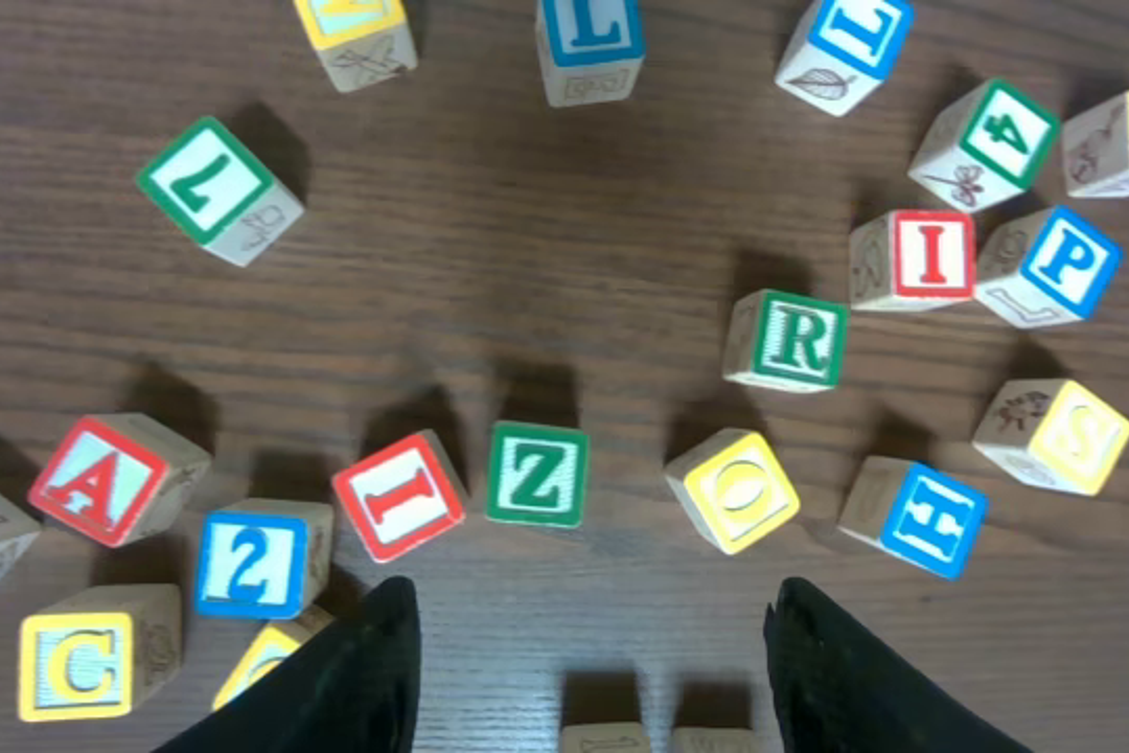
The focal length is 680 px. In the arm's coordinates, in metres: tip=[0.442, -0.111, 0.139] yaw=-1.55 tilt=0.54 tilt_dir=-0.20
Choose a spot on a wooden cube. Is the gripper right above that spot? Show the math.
Wooden cube: at (1054, 436)
Where the gripper would land: (534, 512)
Offset right in the picture ~ 0.176 m
Offset up in the picture ~ 0.025 m
Picture right, in the arm's axes = (cos(yaw), sin(yaw)) = (cos(-1.55), sin(-1.55)) = (0.021, -1.000)
Picture up, in the arm's axes = (-sin(yaw), cos(yaw)) = (1.000, 0.021)
Move = offset right * picture right + offset up * picture up = 0.176 * (0.021, -1.000) + 0.025 * (1.000, 0.021) = (0.029, -0.175) m
New position = tip + move = (0.442, -0.111) + (0.029, -0.175) = (0.471, -0.286) m
Length of the move = sqrt(0.029**2 + (-0.175)**2) = 0.177 m
Lined up (within 0.02 m)? 0.177 >= 0.02, so no
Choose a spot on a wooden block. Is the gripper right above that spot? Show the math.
Wooden block: at (103, 641)
Where the gripper would land: (534, 512)
Offset right in the picture ~ -0.122 m
Offset up in the picture ~ -0.037 m
Picture right, in the arm's axes = (cos(yaw), sin(yaw)) = (cos(-1.55), sin(-1.55)) = (0.021, -1.000)
Picture up, in the arm's axes = (-sin(yaw), cos(yaw)) = (1.000, 0.021)
Move = offset right * picture right + offset up * picture up = -0.122 * (0.021, -1.000) + (-0.037) * (1.000, 0.021) = (-0.040, 0.121) m
New position = tip + move = (0.442, -0.111) + (-0.040, 0.121) = (0.402, 0.010) m
Length of the move = sqrt((-0.040)**2 + 0.121**2) = 0.127 m
Lined up (within 0.02 m)? 0.127 >= 0.02, so no
